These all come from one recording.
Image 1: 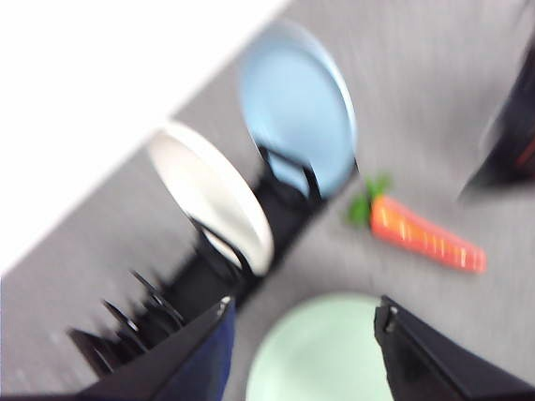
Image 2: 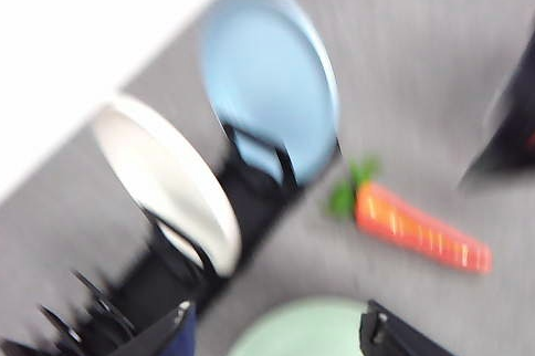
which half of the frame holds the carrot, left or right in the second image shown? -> Right.
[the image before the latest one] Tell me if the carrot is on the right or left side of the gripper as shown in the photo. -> Right.
